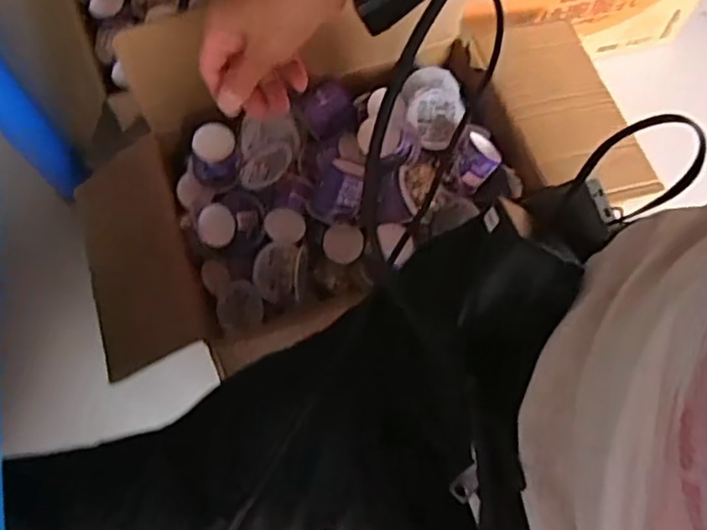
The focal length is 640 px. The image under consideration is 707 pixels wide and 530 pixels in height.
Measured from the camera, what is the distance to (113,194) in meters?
0.73

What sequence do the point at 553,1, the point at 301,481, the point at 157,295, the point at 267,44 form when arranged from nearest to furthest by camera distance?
1. the point at 267,44
2. the point at 301,481
3. the point at 157,295
4. the point at 553,1

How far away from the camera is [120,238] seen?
2.306 ft

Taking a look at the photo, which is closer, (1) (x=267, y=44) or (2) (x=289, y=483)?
(1) (x=267, y=44)

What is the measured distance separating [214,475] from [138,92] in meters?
0.42

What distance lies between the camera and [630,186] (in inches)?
29.20

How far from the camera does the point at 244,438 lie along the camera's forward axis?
0.51 m

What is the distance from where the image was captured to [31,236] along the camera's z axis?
92.8 cm

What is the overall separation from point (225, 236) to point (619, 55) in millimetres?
669

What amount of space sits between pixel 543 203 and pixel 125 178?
0.49m

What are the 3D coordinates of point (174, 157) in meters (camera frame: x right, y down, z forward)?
(-0.230, -0.138, 0.803)

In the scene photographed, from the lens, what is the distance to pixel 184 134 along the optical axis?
791mm

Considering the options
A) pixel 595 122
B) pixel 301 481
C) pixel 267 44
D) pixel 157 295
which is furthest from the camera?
pixel 595 122

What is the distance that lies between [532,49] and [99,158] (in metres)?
0.57

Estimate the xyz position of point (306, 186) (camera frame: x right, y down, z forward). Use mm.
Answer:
(-57, -93, 748)

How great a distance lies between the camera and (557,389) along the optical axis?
0.34 m

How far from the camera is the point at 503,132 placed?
29.93 inches

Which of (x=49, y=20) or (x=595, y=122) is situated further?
(x=49, y=20)

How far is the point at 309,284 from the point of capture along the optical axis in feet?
2.32

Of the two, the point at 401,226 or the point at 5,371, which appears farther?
the point at 5,371

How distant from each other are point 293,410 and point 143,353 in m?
0.26

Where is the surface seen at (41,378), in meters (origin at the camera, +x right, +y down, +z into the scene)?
(-0.456, 0.164, 0.923)

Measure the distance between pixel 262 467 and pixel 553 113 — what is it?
1.702 feet
